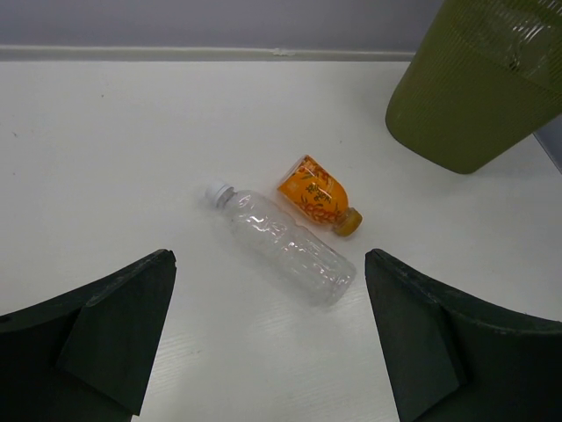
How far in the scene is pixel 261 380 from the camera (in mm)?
380

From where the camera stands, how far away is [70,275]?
38.4 cm

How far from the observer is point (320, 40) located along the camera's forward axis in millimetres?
676

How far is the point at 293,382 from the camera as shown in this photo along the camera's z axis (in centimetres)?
38.6

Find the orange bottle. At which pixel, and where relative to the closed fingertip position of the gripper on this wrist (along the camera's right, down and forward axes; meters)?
(315,196), offset (0.047, -0.041, 0.291)

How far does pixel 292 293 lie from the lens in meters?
0.435

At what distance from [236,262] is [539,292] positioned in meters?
0.470

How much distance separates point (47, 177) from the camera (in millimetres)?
431

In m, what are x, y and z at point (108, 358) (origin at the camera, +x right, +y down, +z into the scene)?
(-0.048, 0.039, 0.093)

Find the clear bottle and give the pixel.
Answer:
(281, 247)

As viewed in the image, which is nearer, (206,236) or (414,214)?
(206,236)

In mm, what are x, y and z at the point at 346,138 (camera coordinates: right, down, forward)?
(107, -131, 582)

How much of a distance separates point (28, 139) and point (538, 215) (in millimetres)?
814

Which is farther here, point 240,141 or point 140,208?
point 240,141

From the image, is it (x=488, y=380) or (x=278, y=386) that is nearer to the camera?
(x=488, y=380)

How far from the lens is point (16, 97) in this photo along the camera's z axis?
473 mm

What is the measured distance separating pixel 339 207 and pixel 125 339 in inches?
14.61

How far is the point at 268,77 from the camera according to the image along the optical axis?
0.608 meters

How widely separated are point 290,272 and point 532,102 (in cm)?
39.1
